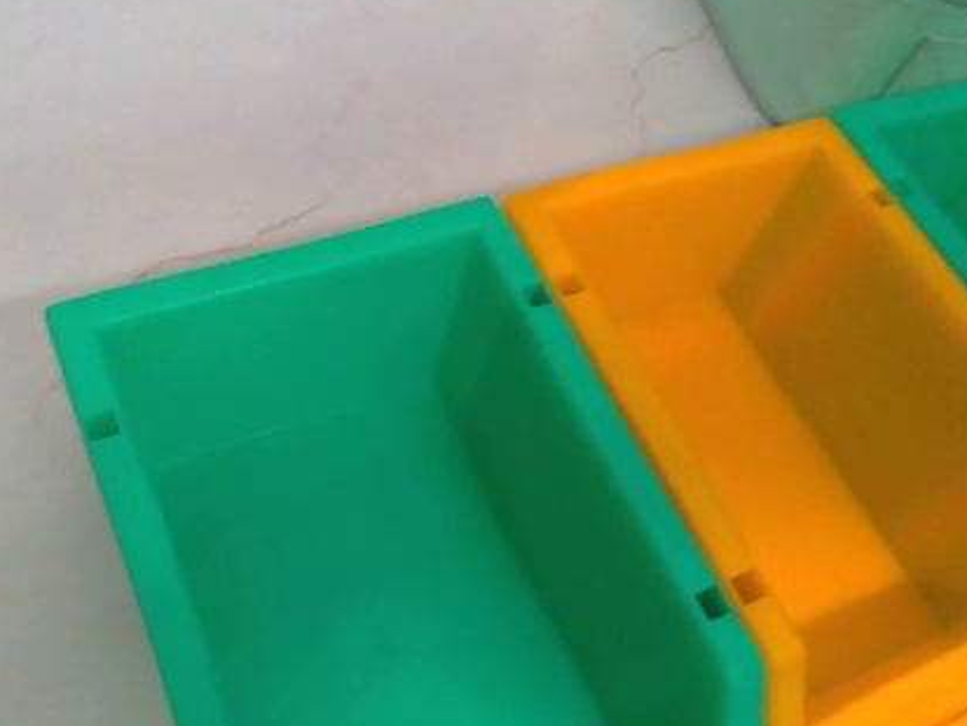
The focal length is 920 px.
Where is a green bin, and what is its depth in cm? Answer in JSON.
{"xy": [394, 598], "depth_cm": 27.3}
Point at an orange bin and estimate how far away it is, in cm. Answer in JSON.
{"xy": [815, 436], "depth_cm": 32.4}
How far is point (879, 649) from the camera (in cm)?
29.1
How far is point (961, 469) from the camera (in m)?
0.27
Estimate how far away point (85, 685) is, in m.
0.25
